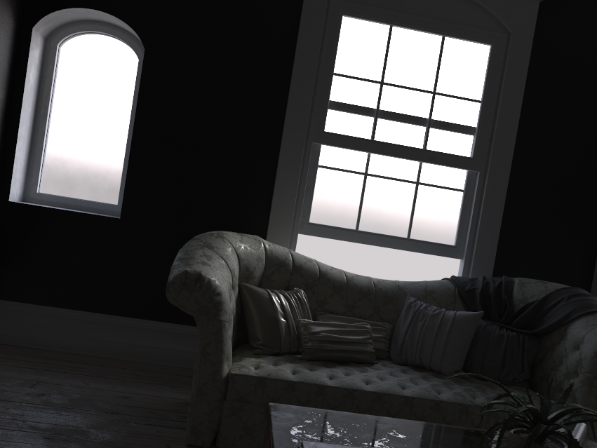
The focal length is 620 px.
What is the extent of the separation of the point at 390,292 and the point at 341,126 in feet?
4.55

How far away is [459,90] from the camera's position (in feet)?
16.3

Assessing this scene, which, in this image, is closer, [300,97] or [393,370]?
[393,370]

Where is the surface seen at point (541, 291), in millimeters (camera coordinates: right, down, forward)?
(1662, 461, 4190)

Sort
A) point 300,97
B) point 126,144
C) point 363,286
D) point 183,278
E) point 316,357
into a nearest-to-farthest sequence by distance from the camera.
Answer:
1. point 183,278
2. point 316,357
3. point 363,286
4. point 300,97
5. point 126,144

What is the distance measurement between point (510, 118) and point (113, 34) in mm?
3251

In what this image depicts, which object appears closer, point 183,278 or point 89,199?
point 183,278

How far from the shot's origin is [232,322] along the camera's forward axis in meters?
3.54

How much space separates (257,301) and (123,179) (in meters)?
1.93

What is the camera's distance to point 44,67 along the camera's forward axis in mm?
5095

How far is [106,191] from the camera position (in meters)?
5.18

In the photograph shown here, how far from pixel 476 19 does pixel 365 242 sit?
197 centimetres

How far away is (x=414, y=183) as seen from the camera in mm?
5001

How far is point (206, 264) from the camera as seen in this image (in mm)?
3465

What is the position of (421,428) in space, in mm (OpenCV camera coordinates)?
(474, 786, 2340)

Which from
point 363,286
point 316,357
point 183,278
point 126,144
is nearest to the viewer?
point 183,278

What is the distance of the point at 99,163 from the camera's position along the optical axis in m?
5.18

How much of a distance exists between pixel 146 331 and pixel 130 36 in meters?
2.37

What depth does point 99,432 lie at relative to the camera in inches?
130

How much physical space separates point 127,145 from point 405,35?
7.87 ft

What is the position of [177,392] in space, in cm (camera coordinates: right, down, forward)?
(-82, 115, 422)

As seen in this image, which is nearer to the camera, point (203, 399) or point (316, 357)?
point (203, 399)

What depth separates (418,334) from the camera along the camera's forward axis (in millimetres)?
4033
